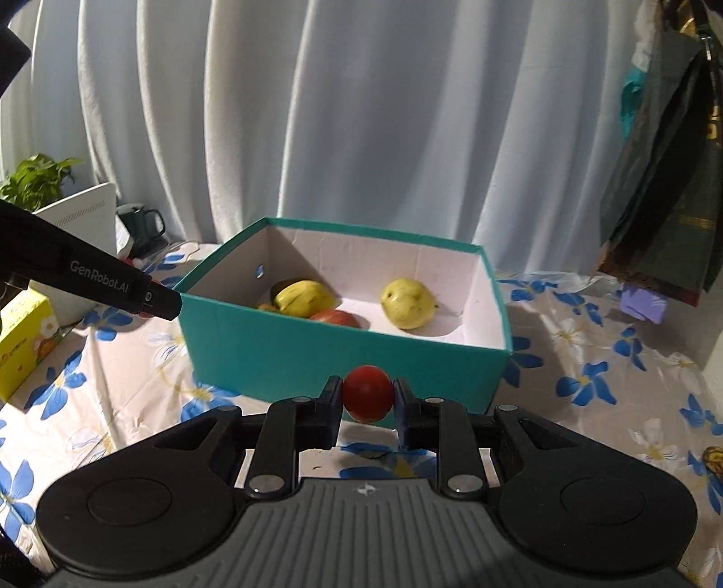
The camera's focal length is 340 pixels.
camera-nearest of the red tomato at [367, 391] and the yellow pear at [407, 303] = The red tomato
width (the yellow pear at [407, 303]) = 59 millimeters
